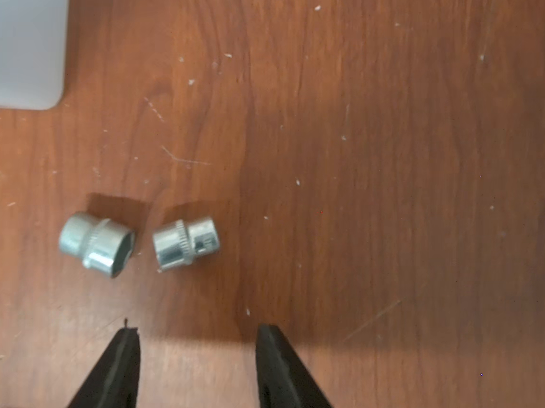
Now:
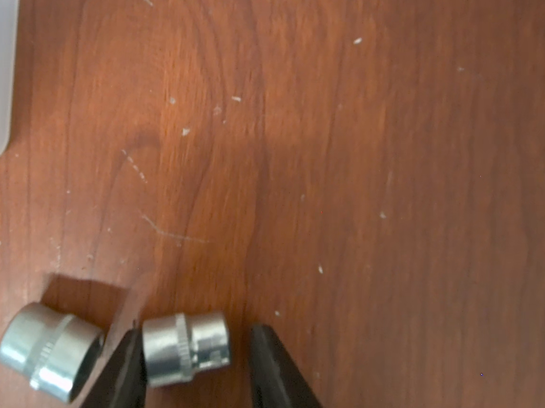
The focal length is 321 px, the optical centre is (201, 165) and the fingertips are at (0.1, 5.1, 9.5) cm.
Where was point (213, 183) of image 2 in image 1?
[213, 119]
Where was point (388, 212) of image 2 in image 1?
[348, 135]
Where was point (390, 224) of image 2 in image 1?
[349, 144]
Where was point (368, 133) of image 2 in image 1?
[329, 76]
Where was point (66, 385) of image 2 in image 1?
[108, 262]
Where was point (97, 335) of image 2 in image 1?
[129, 232]
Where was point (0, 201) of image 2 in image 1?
[55, 140]
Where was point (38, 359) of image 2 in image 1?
[87, 246]
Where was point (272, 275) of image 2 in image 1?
[260, 188]
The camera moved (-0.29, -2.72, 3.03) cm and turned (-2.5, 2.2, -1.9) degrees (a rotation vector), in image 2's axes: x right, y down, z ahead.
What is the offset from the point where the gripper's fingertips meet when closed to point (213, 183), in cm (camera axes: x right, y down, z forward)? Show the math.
Match in image 1: (213, 119)
Lens distortion: small
With the camera's turn undone = (213, 119) rotated by (2.5, -2.2, 1.9) degrees = (202, 105)
Parallax in y = 105 - 183 = -78 px
Pixels from centre = 105 - 165 = -60 px
Depth = (focal length × move down - pixels from centre × move ahead) / parallax = (321 × (-2.72) - (-60) × 3.03) / (-78) = (-873.12 - (-181.8)) / (-78) = -691.32 / (-78) = 8.9 cm
Right of the camera = (x - centre x) × depth / focal length = (213 - 201) × 8.9 / 321 = 0.3 cm
Down from the camera = (y - centre y) × depth / focal length = (183 - 165) × 8.9 / 321 = 0.5 cm
Offset = (right, down, depth) - fingertips = (0.3, 0.5, 8.9) - (0.1, 5.1, 9.5) = (0.2, -4.6, -0.6) cm
Would closing now pinch that exact spot? no
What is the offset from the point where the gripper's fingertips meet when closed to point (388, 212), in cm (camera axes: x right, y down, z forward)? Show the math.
Match in image 1: (348, 135)
Lens distortion: small
With the camera's turn undone = (348, 135) rotated by (2.5, -2.2, 1.9) degrees = (335, 126)
Parallax in y = 126 - 212 = -86 px
Pixels from centre = 126 - 165 = -39 px
Depth = (focal length × move down - pixels from centre × move ahead) / parallax = (321 × (-2.72) - (-39) × 3.03) / (-86) = (-873.12 - (-118.17)) / (-86) = -754.95 / (-86) = 8.8 cm
Right of the camera = (x - centre x) × depth / focal length = (388 - 201) × 8.8 / 321 = 5.1 cm
Down from the camera = (y - centre y) × depth / focal length = (212 - 165) × 8.8 / 321 = 1.3 cm
Offset = (right, down, depth) - fingertips = (5.1, 1.3, 8.8) - (0.1, 5.1, 9.5) = (5.0, -3.8, -0.7) cm
Would closing now pinch that exact spot? no
